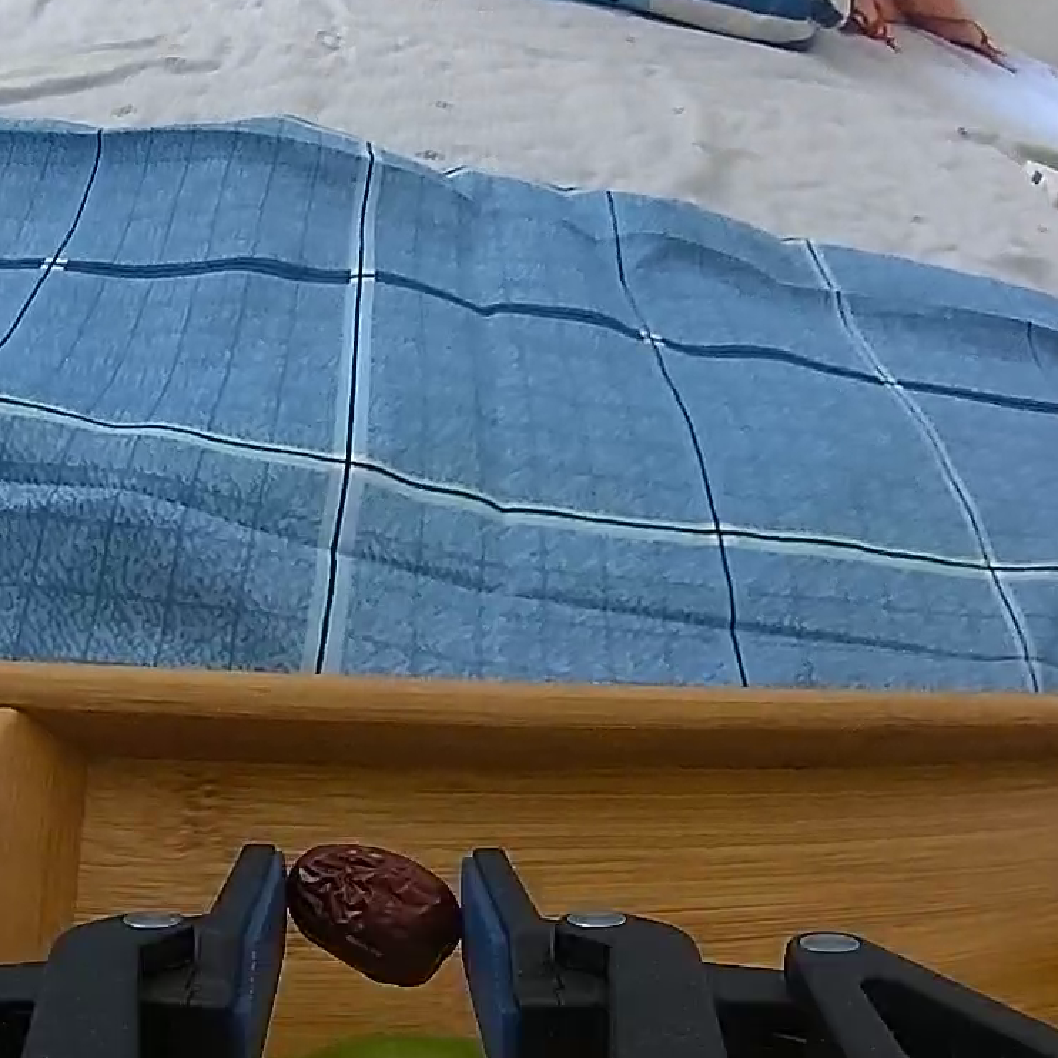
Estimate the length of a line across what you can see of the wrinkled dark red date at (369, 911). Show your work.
Physical size ~ 1.7 cm
Opposite edges: (339, 961), (404, 856)
Size in pixels = sqrt((404 - 339)**2 + (961 - 856)**2) = 123 px
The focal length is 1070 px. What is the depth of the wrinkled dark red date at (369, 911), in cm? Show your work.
Depth = focal length * physical size / size in pixels = 1070 * 1.7 / 123 = 14.8 cm
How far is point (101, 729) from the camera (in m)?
0.205
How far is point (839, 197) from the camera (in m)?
0.546
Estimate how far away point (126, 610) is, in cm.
23.9
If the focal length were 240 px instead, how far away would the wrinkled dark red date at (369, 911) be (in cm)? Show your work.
Depth = focal length * physical size / size in pixels = 240 * 1.7 / 123 = 3.3 cm
